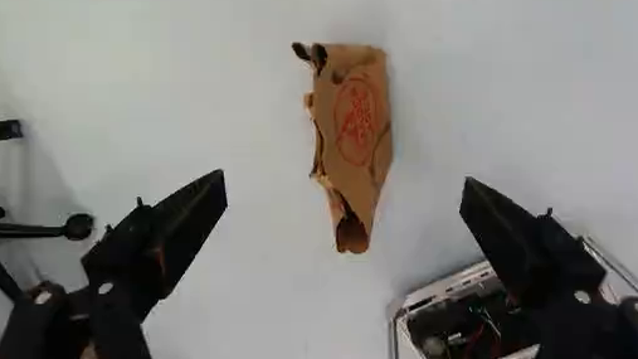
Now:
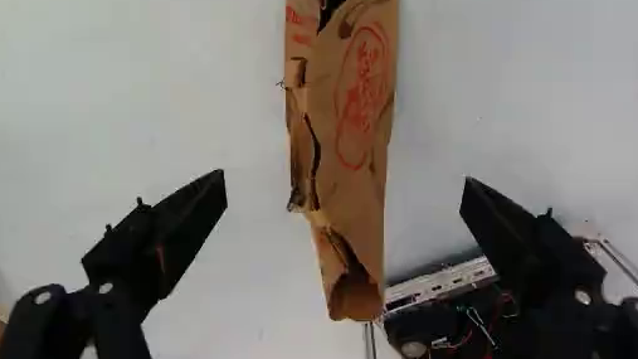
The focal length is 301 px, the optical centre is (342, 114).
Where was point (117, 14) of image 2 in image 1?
[213, 87]
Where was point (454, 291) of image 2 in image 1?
[465, 291]
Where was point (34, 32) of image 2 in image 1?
[163, 102]
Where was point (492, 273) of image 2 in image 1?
[495, 275]
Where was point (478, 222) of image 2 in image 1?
on the gripper
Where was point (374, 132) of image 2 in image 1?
[373, 148]
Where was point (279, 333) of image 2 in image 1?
[322, 346]
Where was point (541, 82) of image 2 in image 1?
[505, 109]
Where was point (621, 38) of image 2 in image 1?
[561, 71]
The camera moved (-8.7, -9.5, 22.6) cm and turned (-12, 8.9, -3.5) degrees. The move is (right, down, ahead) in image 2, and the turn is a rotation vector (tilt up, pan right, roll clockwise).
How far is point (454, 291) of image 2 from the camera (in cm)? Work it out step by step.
Match in image 1: (465, 291)
Lens distortion: small
Without the rotation = (465, 291) rotated by (12, -8.9, 3.5) degrees = (397, 214)
Parallax in y = 214 - 291 = -77 px
Pixels from centre = 214 - 114 = 100 px
Depth = (focal length * move down - pixels from centre * move ahead) / parallax = (301 * (-9.5) - 100 * 22.6) / (-77) = (-2859.5 - 2260) / (-77) = -5119.5 / (-77) = 66.5 cm
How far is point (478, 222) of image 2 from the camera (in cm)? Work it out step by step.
Match in image 1: it moves with the camera, so can't triangulate
Depth by eye ~ 16.0 cm
